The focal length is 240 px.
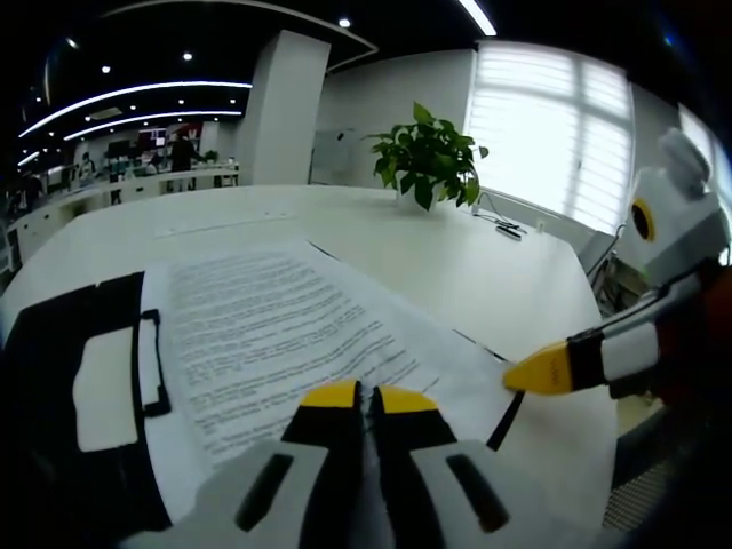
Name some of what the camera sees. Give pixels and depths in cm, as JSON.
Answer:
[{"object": "printed page", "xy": [276, 321], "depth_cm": 15.5}]

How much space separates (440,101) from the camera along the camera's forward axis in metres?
2.083

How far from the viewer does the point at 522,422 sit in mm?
109

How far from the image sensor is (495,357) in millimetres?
152

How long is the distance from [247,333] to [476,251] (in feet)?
1.466

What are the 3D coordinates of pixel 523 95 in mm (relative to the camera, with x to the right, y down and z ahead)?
(1481, -1708, 1453)

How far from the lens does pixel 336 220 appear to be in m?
0.489

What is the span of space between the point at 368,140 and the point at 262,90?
4.939 ft

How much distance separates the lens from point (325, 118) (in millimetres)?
3373

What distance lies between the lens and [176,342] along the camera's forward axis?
0.372 ft

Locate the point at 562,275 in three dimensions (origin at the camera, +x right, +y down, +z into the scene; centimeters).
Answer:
(46.6, 0.3, 44.2)

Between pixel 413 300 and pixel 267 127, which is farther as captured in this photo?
pixel 267 127

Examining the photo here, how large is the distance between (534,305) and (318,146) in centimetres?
371.5

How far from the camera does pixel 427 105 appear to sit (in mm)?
2208

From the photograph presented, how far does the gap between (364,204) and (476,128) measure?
6.676ft

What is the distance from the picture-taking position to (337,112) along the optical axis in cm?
315.5

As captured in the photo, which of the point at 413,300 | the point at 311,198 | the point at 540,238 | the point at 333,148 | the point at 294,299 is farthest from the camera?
the point at 333,148

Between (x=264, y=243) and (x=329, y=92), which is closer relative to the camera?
(x=264, y=243)
